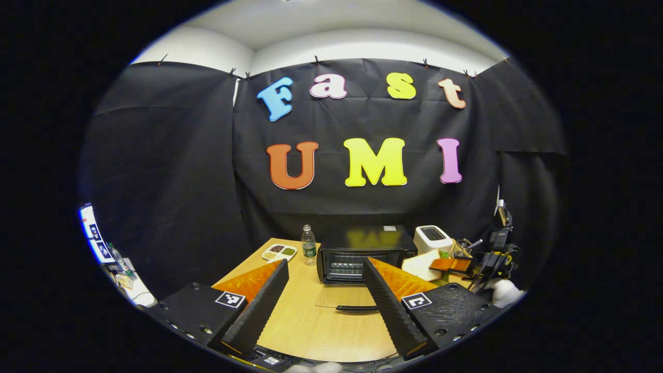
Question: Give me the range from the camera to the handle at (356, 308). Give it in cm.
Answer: Approximately 38.0 cm

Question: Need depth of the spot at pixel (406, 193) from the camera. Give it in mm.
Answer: Approximately 811 mm

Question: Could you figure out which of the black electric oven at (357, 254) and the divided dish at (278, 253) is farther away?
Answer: The divided dish

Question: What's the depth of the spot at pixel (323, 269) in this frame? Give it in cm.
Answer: Approximately 50.5 cm

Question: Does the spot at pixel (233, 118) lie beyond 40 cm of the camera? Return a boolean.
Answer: True

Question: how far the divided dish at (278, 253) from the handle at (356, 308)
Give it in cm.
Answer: Approximately 47.2 cm

